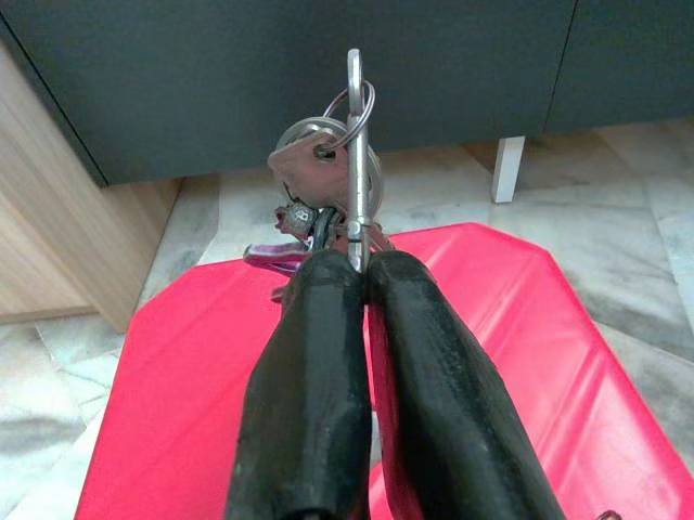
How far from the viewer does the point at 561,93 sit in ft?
2.192

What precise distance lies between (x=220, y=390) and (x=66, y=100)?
62.9 centimetres

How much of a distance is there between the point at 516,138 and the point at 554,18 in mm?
237

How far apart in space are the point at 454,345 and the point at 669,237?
0.949m

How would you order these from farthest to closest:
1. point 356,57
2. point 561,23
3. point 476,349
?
point 561,23
point 356,57
point 476,349

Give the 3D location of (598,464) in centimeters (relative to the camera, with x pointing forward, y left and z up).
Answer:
(18.1, -10.4, -8.7)

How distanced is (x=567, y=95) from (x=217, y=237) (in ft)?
2.351

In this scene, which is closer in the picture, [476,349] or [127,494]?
[476,349]

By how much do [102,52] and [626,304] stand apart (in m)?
0.890

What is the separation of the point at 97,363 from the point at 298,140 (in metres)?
0.816

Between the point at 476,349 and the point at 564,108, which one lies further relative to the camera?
the point at 564,108

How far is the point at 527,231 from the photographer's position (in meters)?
0.856

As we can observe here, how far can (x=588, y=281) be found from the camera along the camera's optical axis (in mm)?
770

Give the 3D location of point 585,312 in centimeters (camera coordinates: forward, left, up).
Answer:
(23.6, -12.8, -3.1)

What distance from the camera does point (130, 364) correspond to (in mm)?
241

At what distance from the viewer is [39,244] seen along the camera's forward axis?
63.5 cm

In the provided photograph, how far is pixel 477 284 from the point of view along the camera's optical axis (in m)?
0.257

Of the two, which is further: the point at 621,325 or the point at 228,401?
the point at 621,325

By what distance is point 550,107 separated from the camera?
0.687m

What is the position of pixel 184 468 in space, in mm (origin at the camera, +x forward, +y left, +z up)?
(199, 74, -97)

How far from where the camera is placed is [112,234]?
79.0 cm

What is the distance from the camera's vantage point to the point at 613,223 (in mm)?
844

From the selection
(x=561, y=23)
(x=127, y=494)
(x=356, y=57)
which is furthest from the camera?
(x=561, y=23)
